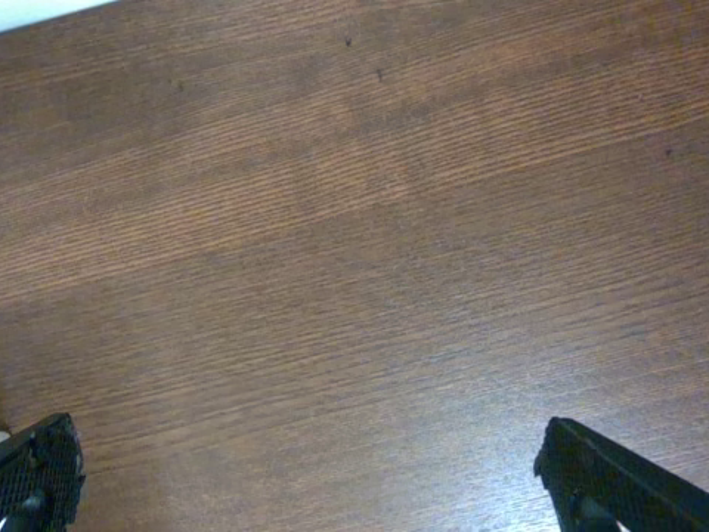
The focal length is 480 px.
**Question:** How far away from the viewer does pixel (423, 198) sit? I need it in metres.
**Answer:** 0.268 m

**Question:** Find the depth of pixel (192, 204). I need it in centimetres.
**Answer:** 25.8 cm

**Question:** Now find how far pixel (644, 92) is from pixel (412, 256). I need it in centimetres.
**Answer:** 15.7 cm

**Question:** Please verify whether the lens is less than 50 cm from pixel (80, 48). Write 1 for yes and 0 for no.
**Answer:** 1

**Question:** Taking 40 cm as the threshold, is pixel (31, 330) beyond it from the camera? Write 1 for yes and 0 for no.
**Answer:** 0

